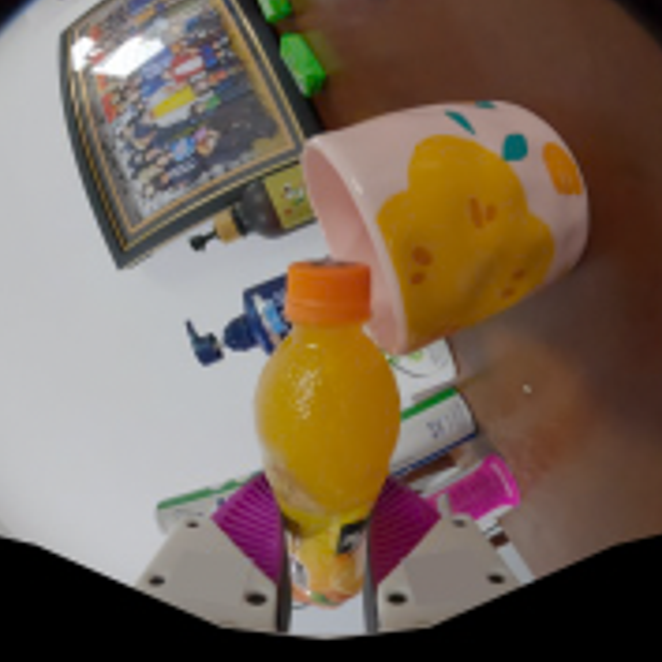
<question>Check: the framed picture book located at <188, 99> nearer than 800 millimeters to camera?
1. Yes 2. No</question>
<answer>1</answer>
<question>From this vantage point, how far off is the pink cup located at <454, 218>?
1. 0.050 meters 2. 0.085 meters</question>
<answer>2</answer>
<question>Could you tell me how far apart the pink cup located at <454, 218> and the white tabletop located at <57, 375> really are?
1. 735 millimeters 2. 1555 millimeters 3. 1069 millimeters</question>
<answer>1</answer>
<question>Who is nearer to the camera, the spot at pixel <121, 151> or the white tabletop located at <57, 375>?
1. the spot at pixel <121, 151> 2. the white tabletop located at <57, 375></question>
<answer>1</answer>
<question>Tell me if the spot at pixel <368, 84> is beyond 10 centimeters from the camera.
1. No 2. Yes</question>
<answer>2</answer>
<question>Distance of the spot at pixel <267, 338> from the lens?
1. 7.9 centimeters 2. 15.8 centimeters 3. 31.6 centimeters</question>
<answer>3</answer>
